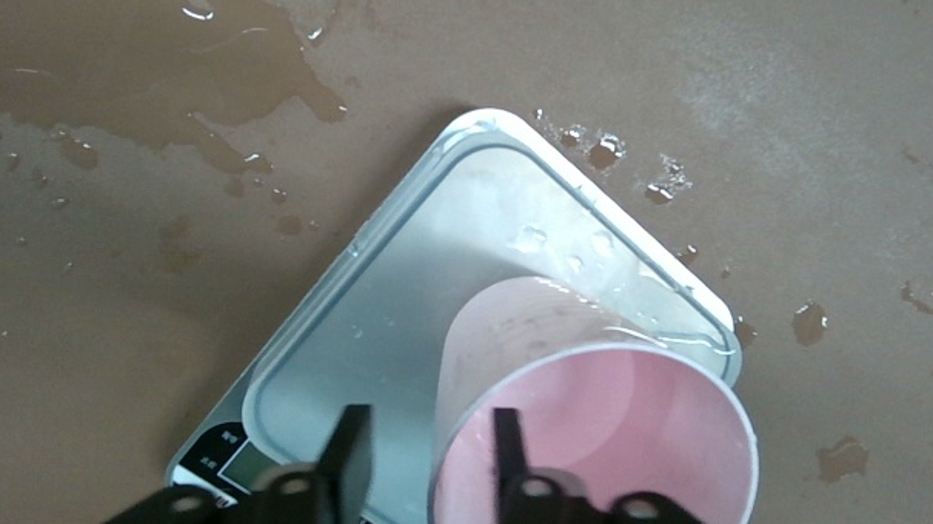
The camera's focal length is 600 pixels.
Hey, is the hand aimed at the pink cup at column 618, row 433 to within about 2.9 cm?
No

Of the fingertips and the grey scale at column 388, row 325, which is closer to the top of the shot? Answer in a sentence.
The grey scale at column 388, row 325 is nearer the top of the shot than the fingertips.

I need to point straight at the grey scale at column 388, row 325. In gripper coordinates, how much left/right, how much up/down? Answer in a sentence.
The alignment correction needed for the grey scale at column 388, row 325 in gripper coordinates is 1.7 cm left and 2.8 cm up.

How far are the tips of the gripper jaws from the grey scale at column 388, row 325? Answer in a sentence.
The Euclidean distance from the gripper fingertips to the grey scale at column 388, row 325 is 5.5 cm.

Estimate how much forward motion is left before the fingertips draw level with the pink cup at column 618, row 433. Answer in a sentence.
The approach-axis offset between the TCP and the pink cup at column 618, row 433 is 3.9 cm.

